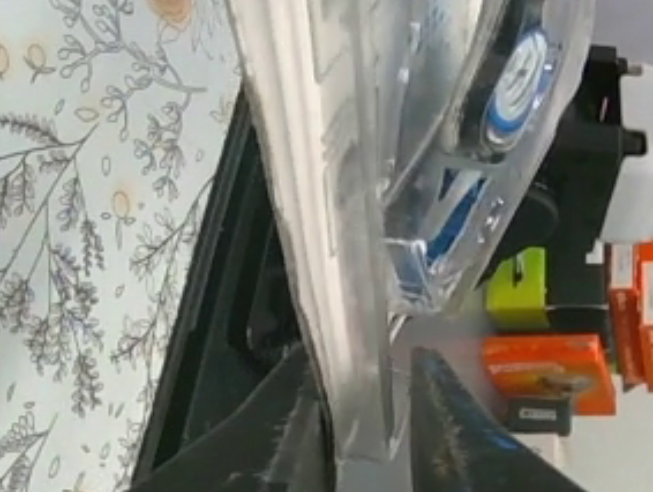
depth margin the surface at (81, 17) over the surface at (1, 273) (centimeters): 4.4
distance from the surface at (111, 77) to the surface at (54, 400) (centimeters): 10.8
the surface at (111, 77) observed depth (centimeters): 30.0
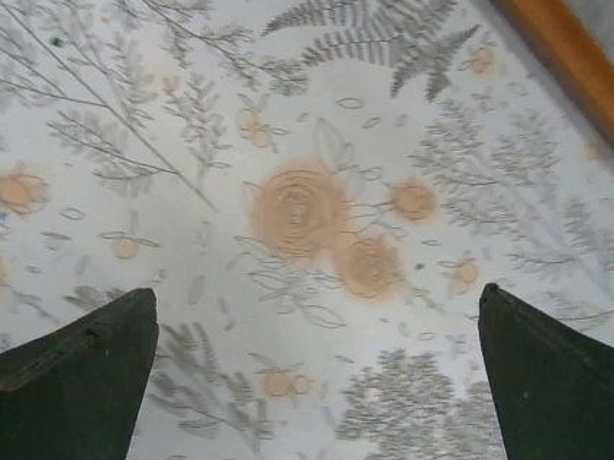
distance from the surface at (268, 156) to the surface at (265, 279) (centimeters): 5.5
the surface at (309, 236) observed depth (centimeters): 26.1
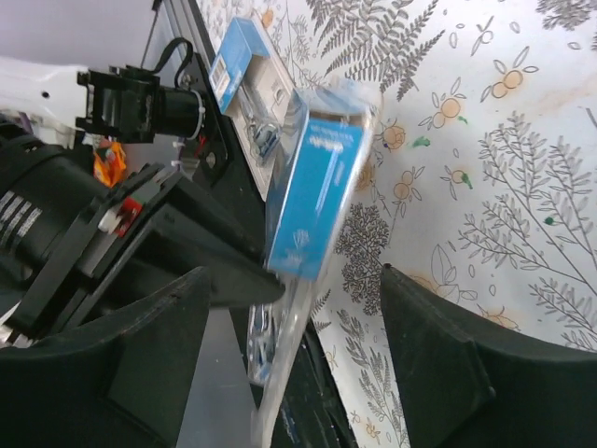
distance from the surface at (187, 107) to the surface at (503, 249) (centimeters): 40.2
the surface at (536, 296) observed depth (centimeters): 19.0
